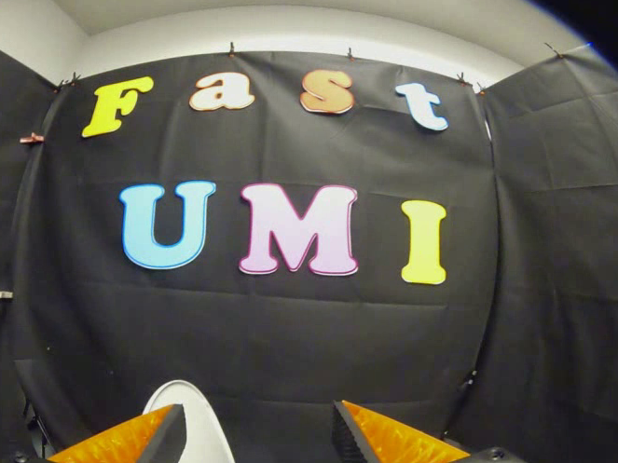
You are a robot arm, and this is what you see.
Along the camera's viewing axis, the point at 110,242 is 853 mm out.
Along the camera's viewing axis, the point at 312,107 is 1010 mm out.
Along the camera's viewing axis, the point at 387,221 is 956 mm out.
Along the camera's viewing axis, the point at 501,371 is 815 mm out.
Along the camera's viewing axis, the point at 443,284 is 940 mm out.
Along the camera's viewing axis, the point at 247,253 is 896 mm out.
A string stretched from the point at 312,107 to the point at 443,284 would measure 835 mm.
